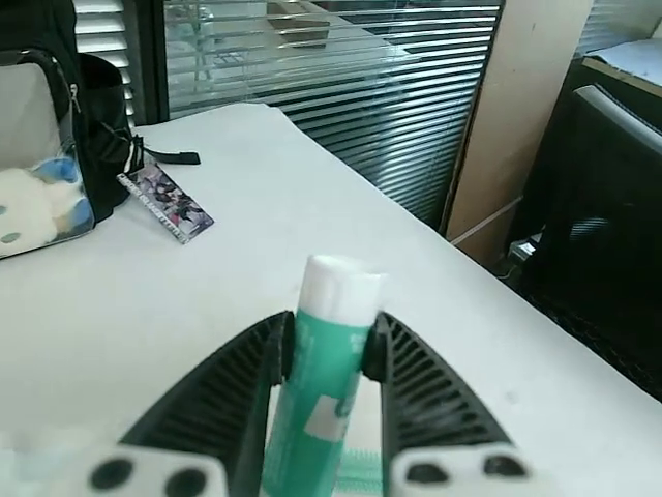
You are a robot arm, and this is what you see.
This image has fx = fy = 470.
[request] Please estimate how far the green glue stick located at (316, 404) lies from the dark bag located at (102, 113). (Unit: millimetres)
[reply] Approximately 425 millimetres
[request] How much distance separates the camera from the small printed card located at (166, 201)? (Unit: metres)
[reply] Approximately 0.500 metres
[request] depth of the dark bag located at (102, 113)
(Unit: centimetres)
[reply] Approximately 45.0 centimetres
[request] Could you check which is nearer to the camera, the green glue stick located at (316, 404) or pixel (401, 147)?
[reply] The green glue stick located at (316, 404)
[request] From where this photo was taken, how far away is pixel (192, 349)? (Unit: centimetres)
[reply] Approximately 39.9 centimetres
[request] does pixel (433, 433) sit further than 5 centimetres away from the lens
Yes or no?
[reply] Yes
